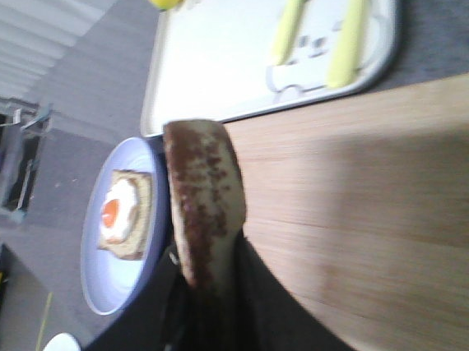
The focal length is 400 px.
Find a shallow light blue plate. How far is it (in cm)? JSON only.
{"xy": [113, 280], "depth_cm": 53.3}
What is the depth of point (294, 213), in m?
0.279
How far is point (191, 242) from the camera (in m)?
0.097
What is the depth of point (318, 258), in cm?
25.3
